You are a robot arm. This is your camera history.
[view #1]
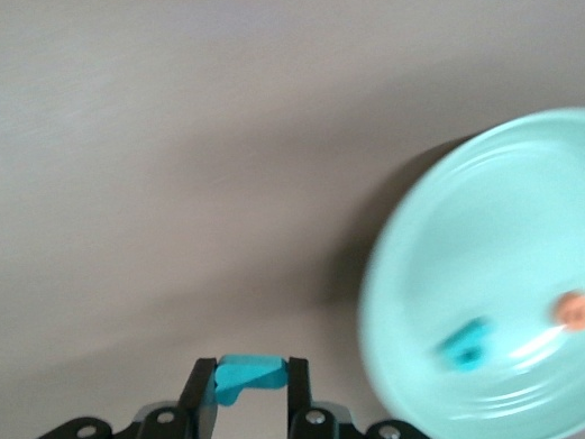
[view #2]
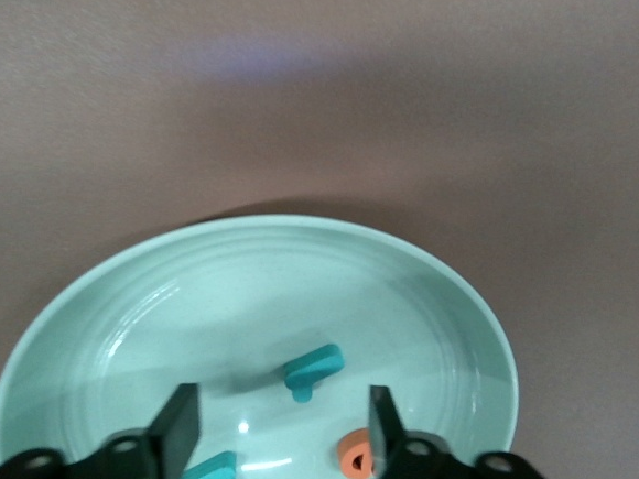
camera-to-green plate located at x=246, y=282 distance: 6.2 inches
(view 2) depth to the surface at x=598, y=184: 6.7 inches
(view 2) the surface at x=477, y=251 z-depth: 6.9 inches
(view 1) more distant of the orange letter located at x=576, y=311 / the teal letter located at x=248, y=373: The orange letter
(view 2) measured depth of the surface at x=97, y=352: 6.1 inches
